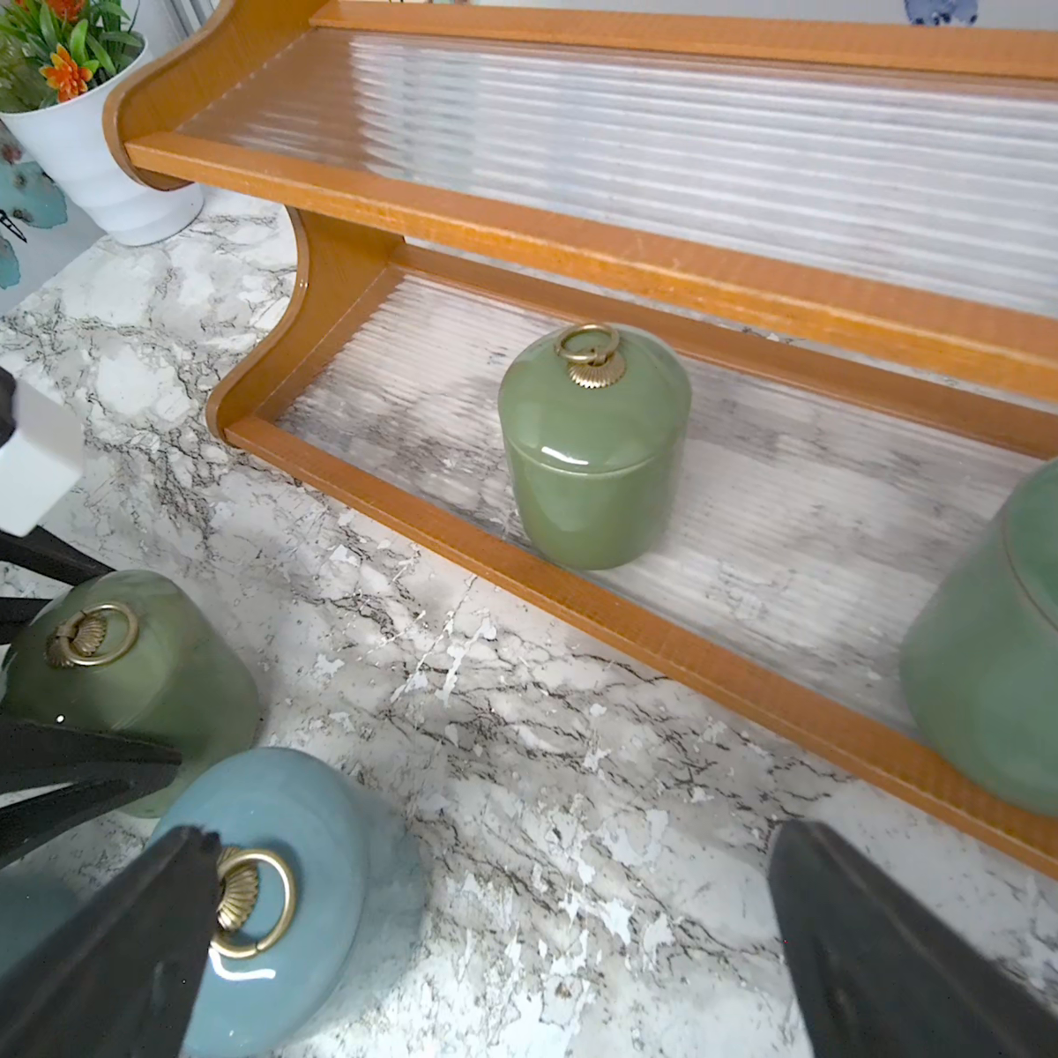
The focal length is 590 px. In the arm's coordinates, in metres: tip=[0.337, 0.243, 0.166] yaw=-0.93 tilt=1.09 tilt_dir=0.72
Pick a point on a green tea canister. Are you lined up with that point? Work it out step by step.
Green tea canister: pixel (134, 676)
Spot straight below the gripper: (559, 933)
Offset right in the picture ≈ -0.142 m
Offset up in the picture ≈ 0.067 m
Picture right, in the arm's axes = (cos(yaw), sin(yaw)) = (cos(-0.93), sin(-0.93)) = (0.598, -0.802)
Picture up, in the arm's axes = (-sin(yaw), cos(yaw)) = (0.802, 0.598)
Move = offset right × picture right + offset up × picture up = -0.142 × (0.598, -0.802) + 0.067 × (0.802, 0.598) = (-0.031, 0.154) m
Goal = tip + move = (0.337, 0.243) + (-0.031, 0.154) = (0.306, 0.397) m
Length of the move = √((-0.031)² + 0.154²) = 0.157 m
Lined up (within 0.02 m)? 0.157 ≥ 0.02, so no
